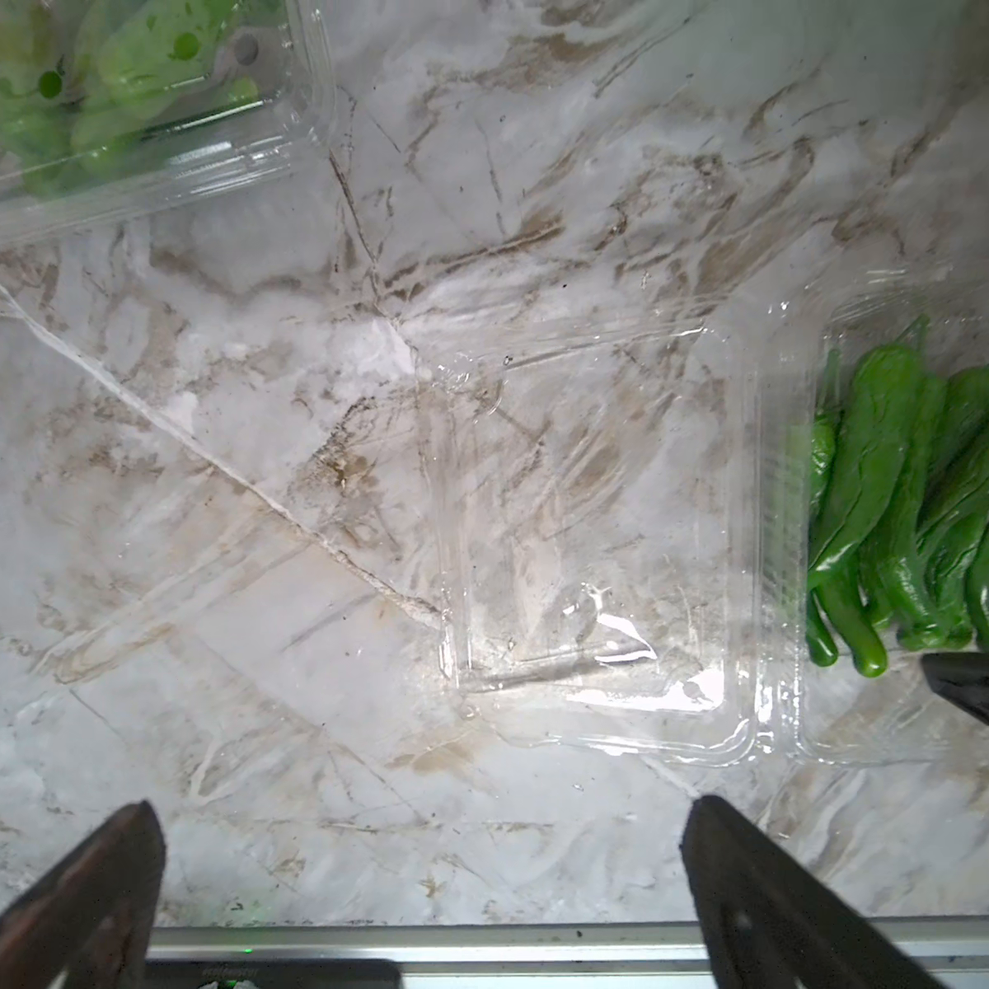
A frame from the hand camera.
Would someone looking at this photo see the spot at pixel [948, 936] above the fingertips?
No.
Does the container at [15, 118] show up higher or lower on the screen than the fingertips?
The container at [15, 118] is higher in the image.
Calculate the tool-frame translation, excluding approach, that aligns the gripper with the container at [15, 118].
Move the gripper 143 mm left and 116 mm up.
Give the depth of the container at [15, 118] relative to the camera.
193 mm.
